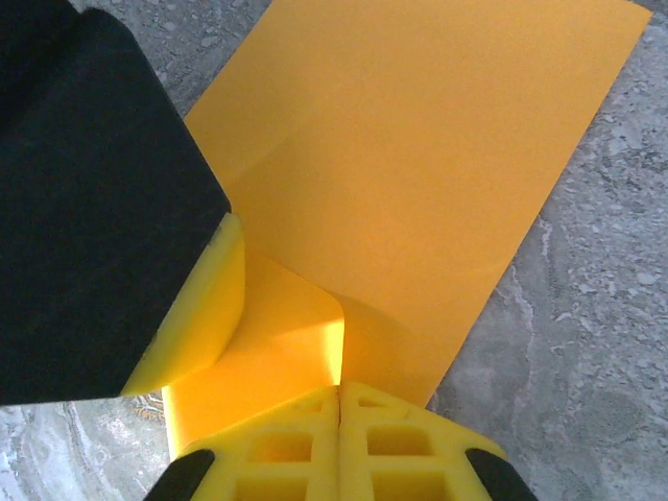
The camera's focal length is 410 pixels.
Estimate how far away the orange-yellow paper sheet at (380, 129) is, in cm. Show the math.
Actual size ≈ 9.8 cm
Edge pixels: (241, 48), (534, 218)
Size in pixels = √((534 − 241)² + (218 − 48)²) = 339 px
Depth = focal length × actual size / size in pixels = 410 × 9.8 / 339 = 11.9 cm
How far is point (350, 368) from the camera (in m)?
0.098
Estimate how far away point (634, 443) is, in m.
0.087
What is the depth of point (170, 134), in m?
0.064
